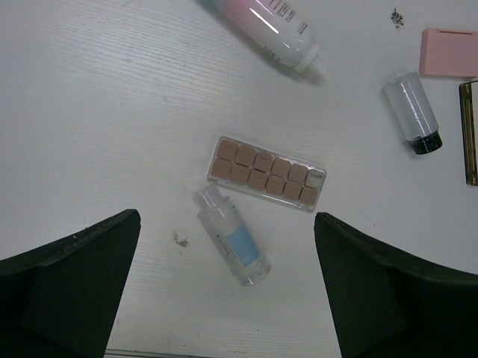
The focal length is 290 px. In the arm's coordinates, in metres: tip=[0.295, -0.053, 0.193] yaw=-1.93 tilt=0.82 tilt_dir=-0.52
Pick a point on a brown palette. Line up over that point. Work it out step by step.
Brown palette: pixel (267, 174)
Spot straight below the gripper: (204, 187)
Error right in the image ≈ 0.069 m
Error up in the image ≈ 0.013 m
Image right, in the arm's axes = (cos(yaw), sin(yaw)) = (cos(-1.93), sin(-1.93)) = (-0.352, -0.936)
Image up, in the arm's axes = (-sin(yaw), cos(yaw)) = (0.936, -0.352)
Move = error right × image right + error up × image up = 0.069 × (-0.352, -0.936) + 0.013 × (0.936, -0.352) = (-0.012, -0.069) m
Target = tip + move = (0.295, -0.053) + (-0.012, -0.069) = (0.283, -0.122) m
Distance to move = √((-0.012)² + (-0.069)²) = 0.070 m
Lined up before the move (within 0.02 m)? 0.070 ≥ 0.02, so no
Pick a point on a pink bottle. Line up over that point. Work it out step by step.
Pink bottle: pixel (269, 27)
Spot straight below the gripper: (204, 187)
Error right in the image ≈ 0.060 m
Error up in the image ≈ 0.155 m
Image right, in the arm's axes = (cos(yaw), sin(yaw)) = (cos(-1.93), sin(-1.93)) = (-0.352, -0.936)
Image up, in the arm's axes = (-sin(yaw), cos(yaw)) = (0.936, -0.352)
Move = error right × image right + error up × image up = 0.060 × (-0.352, -0.936) + 0.155 × (0.936, -0.352) = (0.124, -0.111) m
Target = tip + move = (0.295, -0.053) + (0.124, -0.111) = (0.419, -0.164) m
Distance to move = √(0.124² + (-0.111)²) = 0.166 m
Lined up before the move (within 0.02 m)? 0.166 ≥ 0.02, so no
